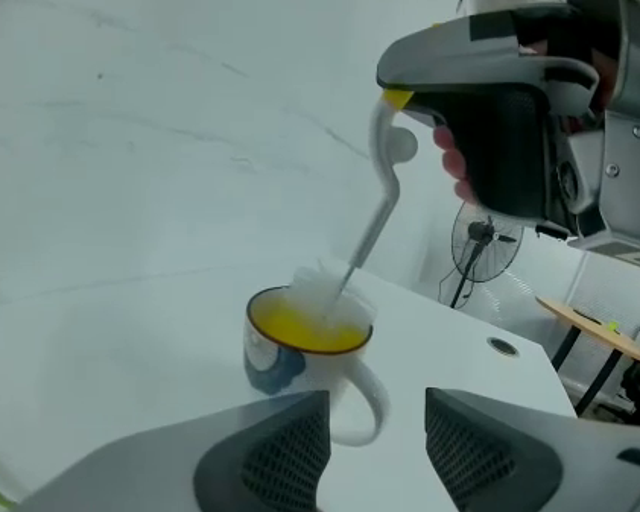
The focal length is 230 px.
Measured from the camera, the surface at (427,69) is 9.1cm away.
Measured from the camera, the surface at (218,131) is 33.2cm away.
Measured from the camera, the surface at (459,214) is 144.2cm away.
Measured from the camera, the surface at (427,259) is 203.7cm away.
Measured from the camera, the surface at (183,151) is 30.5cm away.
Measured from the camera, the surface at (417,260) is 166.5cm away.
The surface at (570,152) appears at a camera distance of 5.4cm.
